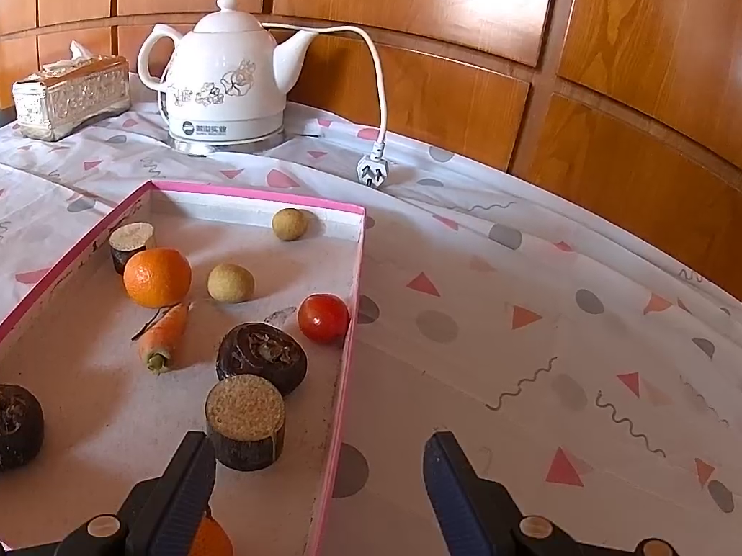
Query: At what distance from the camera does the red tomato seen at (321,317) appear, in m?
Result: It's about 0.245 metres away.
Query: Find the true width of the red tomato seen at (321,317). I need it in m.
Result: Around 0.029 metres across.
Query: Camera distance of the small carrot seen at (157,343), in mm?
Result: That's 216 millimetres.
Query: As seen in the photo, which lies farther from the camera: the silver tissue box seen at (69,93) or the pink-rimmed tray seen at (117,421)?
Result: The silver tissue box is the farther one.
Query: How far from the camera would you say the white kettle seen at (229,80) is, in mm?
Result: I'd say 429 millimetres.
